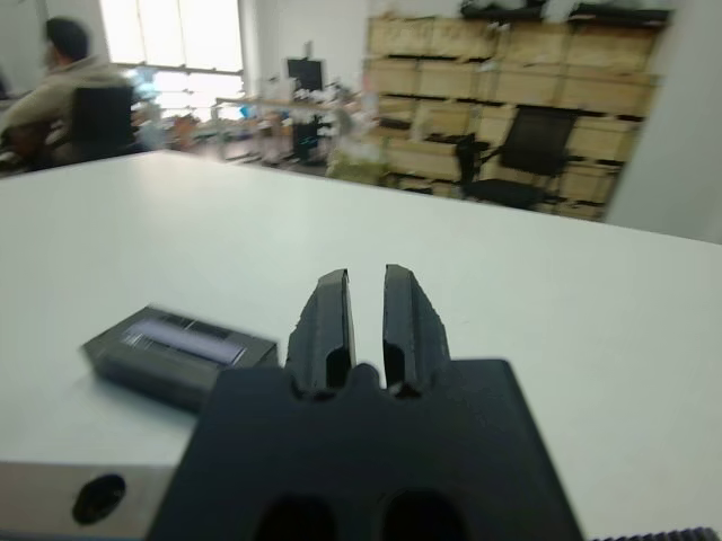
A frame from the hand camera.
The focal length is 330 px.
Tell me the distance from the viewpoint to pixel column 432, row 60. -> It's roughly 2.55 metres from the lens.
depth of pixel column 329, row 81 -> I'd estimate 3.61 metres.
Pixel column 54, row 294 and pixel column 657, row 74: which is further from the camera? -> Pixel column 657, row 74 is the more distant one.
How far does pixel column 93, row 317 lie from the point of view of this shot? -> Maybe 0.27 metres.
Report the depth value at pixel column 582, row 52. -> It's about 2.15 metres away.
